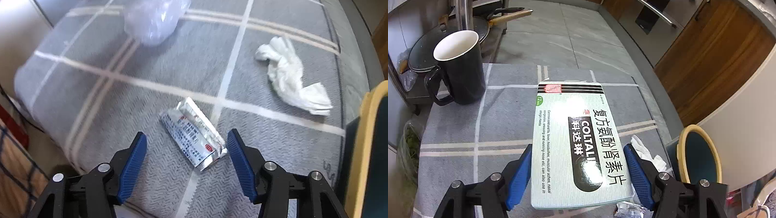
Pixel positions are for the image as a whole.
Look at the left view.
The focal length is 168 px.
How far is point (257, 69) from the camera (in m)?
0.16
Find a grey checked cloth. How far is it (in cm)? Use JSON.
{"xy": [101, 86], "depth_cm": 16.7}
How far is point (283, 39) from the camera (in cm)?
16.7
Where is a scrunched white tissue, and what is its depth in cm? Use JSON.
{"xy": [292, 75], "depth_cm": 12.9}
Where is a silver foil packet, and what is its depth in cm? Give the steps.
Location: (194, 133)
Edges: (174, 108), (214, 162)
Span in the image = sqrt((214 - 174)^2 + (162 - 108)^2) = 67 px
Physical span: about 5.1 cm
Depth = focal length * physical span / span in the image = 168 * 5.1 / 67 = 12.8 cm
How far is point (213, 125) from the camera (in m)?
0.14
